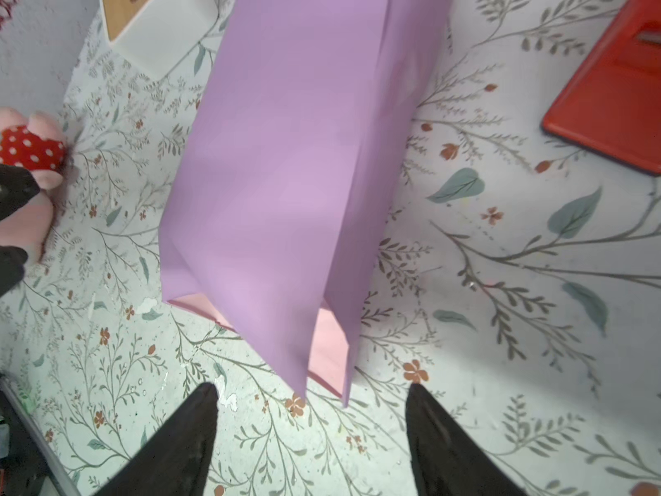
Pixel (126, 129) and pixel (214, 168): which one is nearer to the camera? pixel (214, 168)
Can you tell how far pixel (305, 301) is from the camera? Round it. 5 inches
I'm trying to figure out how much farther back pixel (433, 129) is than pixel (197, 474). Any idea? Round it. 5 inches
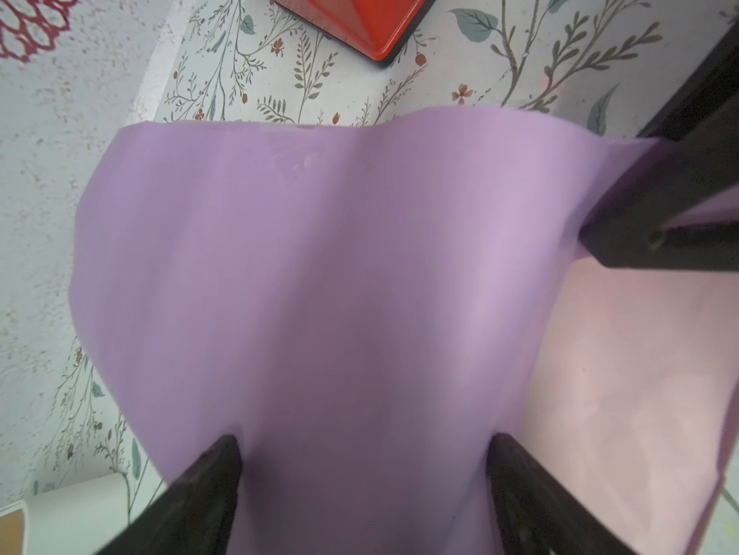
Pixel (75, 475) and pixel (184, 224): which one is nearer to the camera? pixel (184, 224)
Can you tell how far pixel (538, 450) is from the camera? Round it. 5 inches
